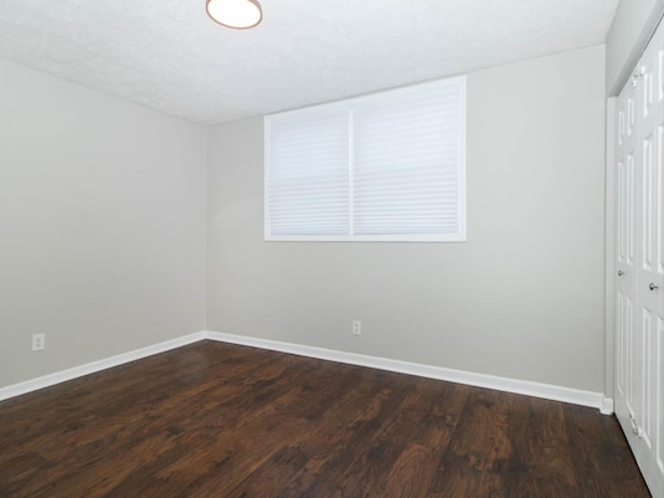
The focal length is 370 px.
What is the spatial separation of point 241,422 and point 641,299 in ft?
7.83

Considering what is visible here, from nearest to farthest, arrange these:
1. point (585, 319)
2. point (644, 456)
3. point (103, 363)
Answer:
point (644, 456), point (585, 319), point (103, 363)

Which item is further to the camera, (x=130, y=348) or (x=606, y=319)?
(x=130, y=348)

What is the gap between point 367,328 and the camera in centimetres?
349

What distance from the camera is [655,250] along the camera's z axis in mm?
1689

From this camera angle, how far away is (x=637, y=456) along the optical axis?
195 centimetres

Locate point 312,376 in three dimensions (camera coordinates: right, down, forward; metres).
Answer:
(-0.18, 1.12, 3.21)

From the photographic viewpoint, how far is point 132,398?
2750 millimetres

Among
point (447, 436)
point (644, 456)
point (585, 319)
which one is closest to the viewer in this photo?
point (644, 456)

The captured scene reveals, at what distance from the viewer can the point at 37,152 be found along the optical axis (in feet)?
9.50

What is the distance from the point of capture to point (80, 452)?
203cm

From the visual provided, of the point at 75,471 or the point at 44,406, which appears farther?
the point at 44,406

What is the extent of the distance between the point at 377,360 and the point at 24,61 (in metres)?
3.77

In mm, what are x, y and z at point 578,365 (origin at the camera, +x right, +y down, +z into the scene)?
(1786, 845, 2701)

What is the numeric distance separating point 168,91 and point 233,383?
267 cm

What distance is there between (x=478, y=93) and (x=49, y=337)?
13.3 feet

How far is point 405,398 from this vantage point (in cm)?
279

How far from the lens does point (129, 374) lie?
10.6ft

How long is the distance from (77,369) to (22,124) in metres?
2.06

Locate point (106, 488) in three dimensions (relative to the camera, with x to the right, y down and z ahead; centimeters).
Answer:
(-109, 115, 174)

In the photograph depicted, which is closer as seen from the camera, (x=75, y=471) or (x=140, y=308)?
(x=75, y=471)

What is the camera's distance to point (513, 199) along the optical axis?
114 inches

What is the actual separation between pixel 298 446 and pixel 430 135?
2.59m
